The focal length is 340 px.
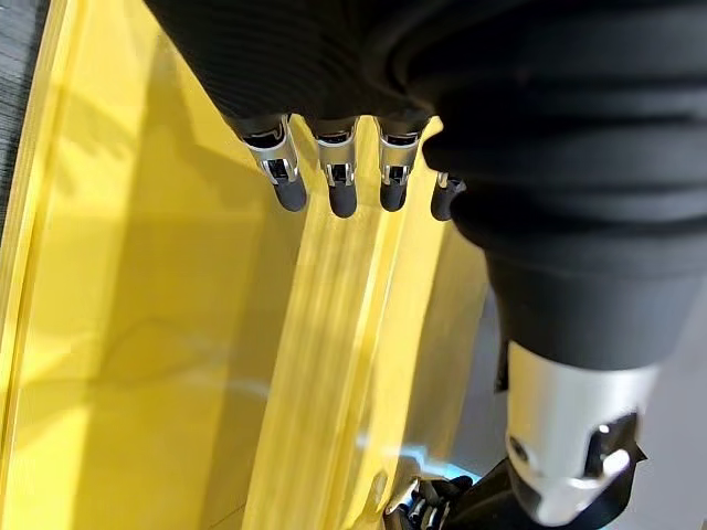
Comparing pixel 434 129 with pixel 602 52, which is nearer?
pixel 602 52

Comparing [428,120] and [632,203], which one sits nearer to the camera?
[632,203]

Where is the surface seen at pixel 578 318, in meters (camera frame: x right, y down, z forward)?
(0.036, 0.006, 0.057)

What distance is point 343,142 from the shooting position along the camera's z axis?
0.463ft

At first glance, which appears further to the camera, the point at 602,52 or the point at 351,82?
the point at 351,82

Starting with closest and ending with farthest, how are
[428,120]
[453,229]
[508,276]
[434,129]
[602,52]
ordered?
[602,52], [508,276], [428,120], [434,129], [453,229]

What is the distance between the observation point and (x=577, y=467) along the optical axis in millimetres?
73

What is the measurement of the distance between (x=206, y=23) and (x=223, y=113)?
3.1 cm

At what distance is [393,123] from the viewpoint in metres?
0.12

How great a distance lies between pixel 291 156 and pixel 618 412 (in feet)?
0.43

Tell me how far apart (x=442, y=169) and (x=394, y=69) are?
0.061ft

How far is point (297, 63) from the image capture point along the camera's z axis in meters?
0.07

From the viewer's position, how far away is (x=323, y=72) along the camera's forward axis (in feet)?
0.23

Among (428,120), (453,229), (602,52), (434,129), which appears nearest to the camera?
(602,52)

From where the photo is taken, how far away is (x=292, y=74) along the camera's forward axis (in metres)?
0.07

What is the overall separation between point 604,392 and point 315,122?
11.4cm

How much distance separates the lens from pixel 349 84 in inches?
2.91

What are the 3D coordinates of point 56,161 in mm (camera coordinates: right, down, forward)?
(-193, -78, 219)

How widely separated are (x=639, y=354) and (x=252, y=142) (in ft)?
0.41

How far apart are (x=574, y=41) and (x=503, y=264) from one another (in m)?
0.03

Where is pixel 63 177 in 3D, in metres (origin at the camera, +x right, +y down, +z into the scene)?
(-0.191, -0.069, 0.223)

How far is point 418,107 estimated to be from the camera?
8.1 centimetres

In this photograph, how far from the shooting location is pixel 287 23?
6.1 centimetres
